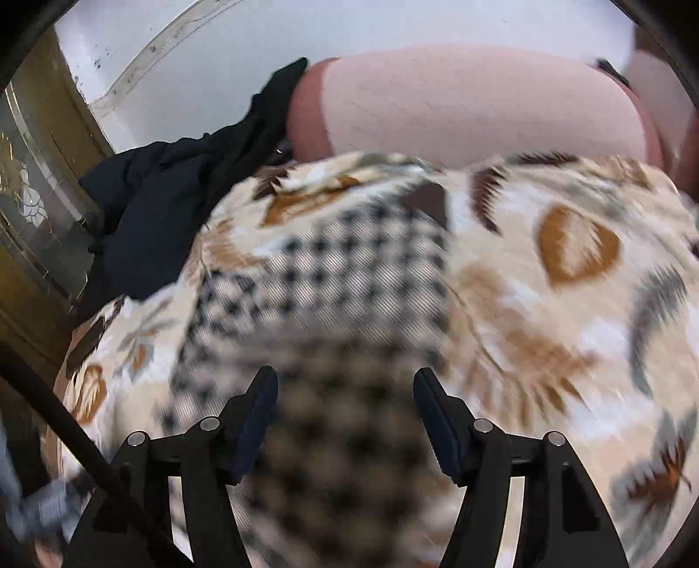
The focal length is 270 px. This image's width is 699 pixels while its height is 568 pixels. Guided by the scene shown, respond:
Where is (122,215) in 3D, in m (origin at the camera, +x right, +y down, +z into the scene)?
(-0.418, -0.153, 0.358)

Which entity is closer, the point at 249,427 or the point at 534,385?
the point at 249,427

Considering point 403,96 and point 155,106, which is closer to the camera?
point 403,96

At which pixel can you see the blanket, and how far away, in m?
(568, 271), 0.232 m

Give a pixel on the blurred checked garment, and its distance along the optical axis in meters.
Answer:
[350, 280], 0.291 meters

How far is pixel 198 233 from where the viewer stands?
41.9cm

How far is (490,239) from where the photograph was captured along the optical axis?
0.912 ft

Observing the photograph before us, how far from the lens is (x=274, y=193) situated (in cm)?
41.4

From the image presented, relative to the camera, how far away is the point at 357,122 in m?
0.383

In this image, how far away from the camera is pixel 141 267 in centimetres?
35.7

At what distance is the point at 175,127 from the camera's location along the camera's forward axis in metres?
0.620

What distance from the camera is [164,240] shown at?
36.9 cm

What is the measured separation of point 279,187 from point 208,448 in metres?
0.421

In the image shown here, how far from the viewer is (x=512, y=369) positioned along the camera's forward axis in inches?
7.98

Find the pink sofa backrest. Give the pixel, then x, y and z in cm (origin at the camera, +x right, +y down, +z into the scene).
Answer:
(472, 105), at (19.9, -30.2, 31.1)

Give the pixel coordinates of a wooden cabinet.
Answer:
(35, 184)

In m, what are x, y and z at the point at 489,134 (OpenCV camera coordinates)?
(0.230, -0.262, 0.330)

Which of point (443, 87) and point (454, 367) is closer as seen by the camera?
point (454, 367)

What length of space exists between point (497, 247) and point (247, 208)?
377 millimetres

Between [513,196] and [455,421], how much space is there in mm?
376

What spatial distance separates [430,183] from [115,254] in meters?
0.549
